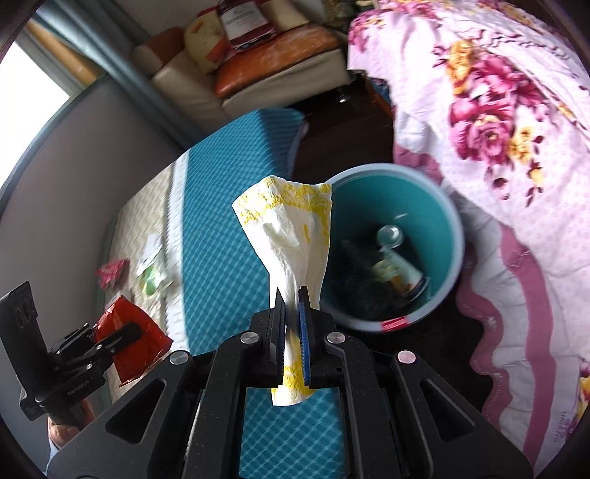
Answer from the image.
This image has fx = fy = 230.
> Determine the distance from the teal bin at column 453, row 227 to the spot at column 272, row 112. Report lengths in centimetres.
41.4 cm
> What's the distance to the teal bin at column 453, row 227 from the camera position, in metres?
It's roughly 0.235 m from the lens.
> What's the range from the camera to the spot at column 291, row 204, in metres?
Somewhere near 0.135 m.
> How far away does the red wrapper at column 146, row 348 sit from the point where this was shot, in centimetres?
It's about 16.2 cm away.
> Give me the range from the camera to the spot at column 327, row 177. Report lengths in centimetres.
Somewhere near 92.7 cm.
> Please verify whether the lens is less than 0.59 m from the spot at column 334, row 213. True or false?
True.
